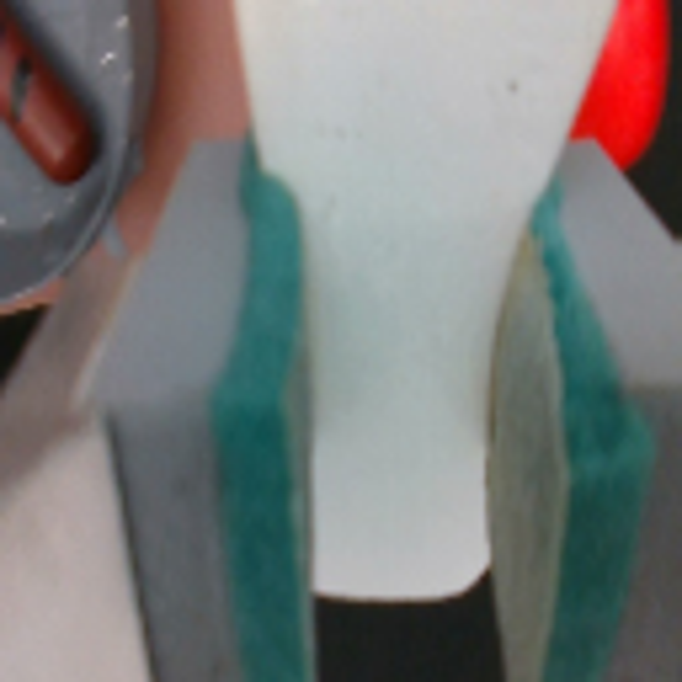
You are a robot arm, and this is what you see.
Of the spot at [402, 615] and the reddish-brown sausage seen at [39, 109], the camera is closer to the reddish-brown sausage seen at [39, 109].
